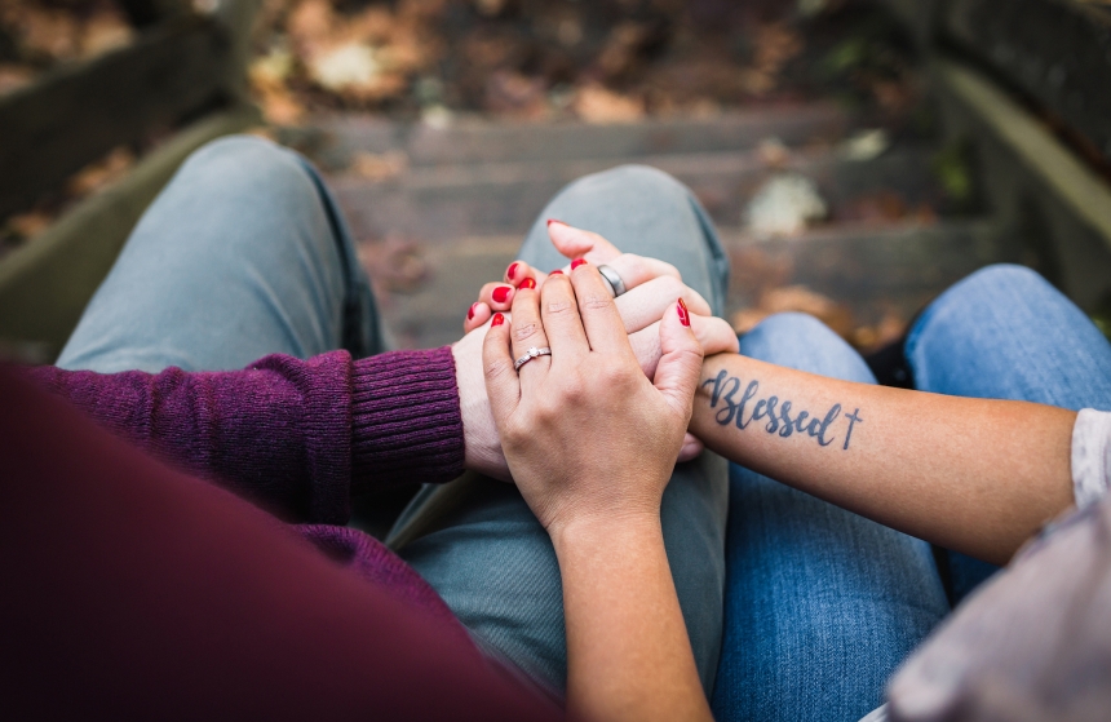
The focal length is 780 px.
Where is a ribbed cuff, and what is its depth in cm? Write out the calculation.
Position in the image: (406, 420)
Edges: (397, 483), (415, 351)
Span in the image = √((415 − 397)² + (483 − 351)²) = 133 px
Real span ≈ 8.5 cm
Depth = focal length × real span / span in the image = 780 × 8.5 / 133 = 49.8 cm
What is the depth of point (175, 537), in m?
0.288
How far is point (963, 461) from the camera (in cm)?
44.6
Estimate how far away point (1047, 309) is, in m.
0.570
